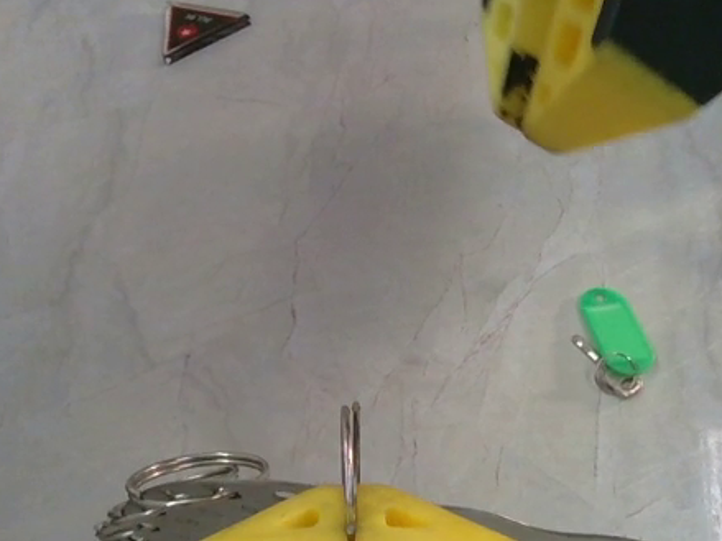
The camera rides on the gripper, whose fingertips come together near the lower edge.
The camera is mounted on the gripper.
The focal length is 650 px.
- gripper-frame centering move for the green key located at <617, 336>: right: 5 inches and down: 3 inches
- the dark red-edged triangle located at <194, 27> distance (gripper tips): 17 inches
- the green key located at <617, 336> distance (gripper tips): 9 inches
